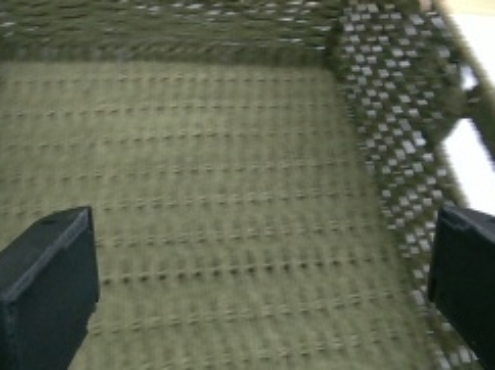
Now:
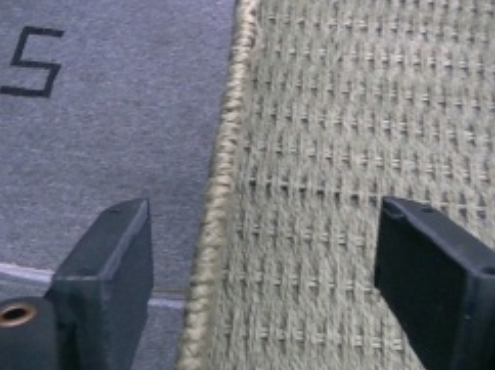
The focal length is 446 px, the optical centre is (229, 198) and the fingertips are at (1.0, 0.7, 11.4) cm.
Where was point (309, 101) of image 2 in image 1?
[61, 192]
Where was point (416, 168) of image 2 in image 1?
[169, 240]
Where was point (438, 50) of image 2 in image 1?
[188, 121]
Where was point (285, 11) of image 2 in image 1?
[35, 105]
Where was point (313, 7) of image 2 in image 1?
[65, 97]
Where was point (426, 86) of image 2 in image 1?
[178, 158]
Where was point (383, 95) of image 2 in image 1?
[136, 173]
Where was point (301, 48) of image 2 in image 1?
[52, 139]
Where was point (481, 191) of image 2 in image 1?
[234, 249]
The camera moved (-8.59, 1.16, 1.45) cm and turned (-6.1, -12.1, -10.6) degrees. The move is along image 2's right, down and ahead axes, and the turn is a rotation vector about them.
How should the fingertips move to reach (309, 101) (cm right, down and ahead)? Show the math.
Same point in image 1: (61, 192)
Lens distortion: small
With the camera's turn undone = (61, 192) rotated by (6.1, 12.1, 10.6) degrees = (168, 125)
Disparity in x = 168 - 309 = -141 px
Pixels from centre = 168 - 229 = -61 px
Depth = (focal length × move right - pixels from centre × move ahead) / disparity = (446 × (-8.59) - (-61) × 1.45) / (-141) = (-3831.14 - (-88.45)) / (-141) = -3742.69 / (-141) = 26.5 cm
Right of the camera = (x - centre x) × depth / focal length = (309 - 229) × 26.5 / 446 = 4.8 cm
Down from the camera = (y - centre y) × depth / focal length = (101 - 198) × 26.5 / 446 = -5.8 cm
Offset = (right, down, depth) - fingertips = (4.8, -5.8, 26.5) - (1.0, 0.7, 11.4) = (3.8, -6.5, 15.1) cm
Between the fingers? no
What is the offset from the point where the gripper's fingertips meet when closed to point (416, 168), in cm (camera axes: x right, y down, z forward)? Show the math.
Same point in image 1: (169, 240)
Lens distortion: small
With the camera's turn undone = (169, 240) rotated by (6.1, 12.1, 10.6) degrees = (261, 189)
Disparity in x = 261 - 416 = -155 px
Pixels from centre = 261 - 229 = 32 px
Depth = (focal length × move right - pixels from centre × move ahead) / disparity = (446 × (-8.59) - 32 × 1.45) / (-155) = (-3831.14 - 46.4) / (-155) = -3877.54 / (-155) = 25.0 cm
Right of the camera = (x - centre x) × depth / focal length = (416 - 229) × 25.0 / 446 = 10.5 cm
Down from the camera = (y - centre y) × depth / focal length = (168 - 198) × 25.0 / 446 = -1.7 cm
Offset = (right, down, depth) - fingertips = (10.5, -1.7, 25.0) - (1.0, 0.7, 11.4) = (9.5, -2.4, 13.6) cm
Between the fingers? no
